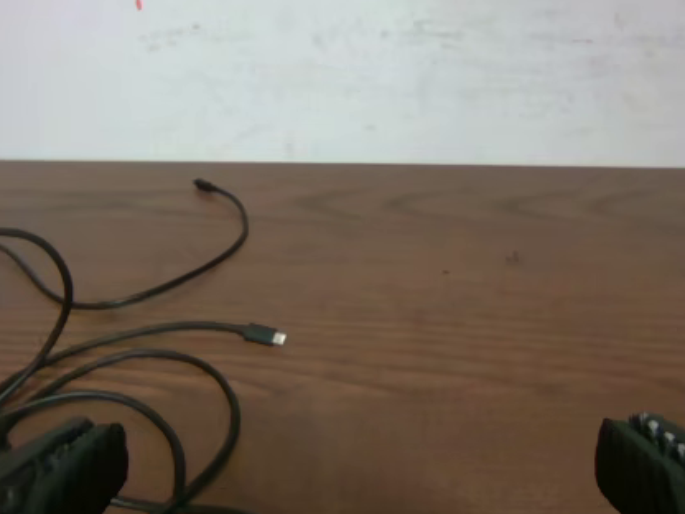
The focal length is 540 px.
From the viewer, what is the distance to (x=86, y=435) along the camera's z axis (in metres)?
0.09

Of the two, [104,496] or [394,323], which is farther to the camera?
[394,323]

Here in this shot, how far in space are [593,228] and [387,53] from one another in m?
0.27

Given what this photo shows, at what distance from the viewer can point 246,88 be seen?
22.48 inches

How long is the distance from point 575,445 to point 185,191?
425mm

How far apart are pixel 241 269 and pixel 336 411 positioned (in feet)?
0.54

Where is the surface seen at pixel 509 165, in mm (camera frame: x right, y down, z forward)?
(194, -106, 612)

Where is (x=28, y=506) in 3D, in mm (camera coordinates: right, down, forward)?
(-42, 34, 73)

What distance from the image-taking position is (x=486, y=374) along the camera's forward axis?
33.3 centimetres

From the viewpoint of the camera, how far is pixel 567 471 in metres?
0.27

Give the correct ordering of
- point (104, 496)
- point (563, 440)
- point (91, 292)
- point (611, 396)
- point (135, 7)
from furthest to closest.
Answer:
1. point (135, 7)
2. point (91, 292)
3. point (611, 396)
4. point (563, 440)
5. point (104, 496)

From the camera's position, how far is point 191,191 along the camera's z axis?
551mm

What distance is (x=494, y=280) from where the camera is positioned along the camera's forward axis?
0.42 m

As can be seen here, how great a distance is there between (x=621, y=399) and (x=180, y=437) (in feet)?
0.85

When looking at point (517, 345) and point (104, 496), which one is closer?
point (104, 496)

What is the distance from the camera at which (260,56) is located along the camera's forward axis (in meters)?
0.55

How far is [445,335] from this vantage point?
365 millimetres

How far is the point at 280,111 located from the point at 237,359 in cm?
32.6

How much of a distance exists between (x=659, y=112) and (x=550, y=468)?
0.47m

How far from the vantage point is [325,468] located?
278 mm

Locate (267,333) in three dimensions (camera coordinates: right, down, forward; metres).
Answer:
(-0.050, 0.051, 0.362)

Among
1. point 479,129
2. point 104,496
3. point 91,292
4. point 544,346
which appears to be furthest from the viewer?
point 479,129

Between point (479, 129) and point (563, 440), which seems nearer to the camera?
point (563, 440)
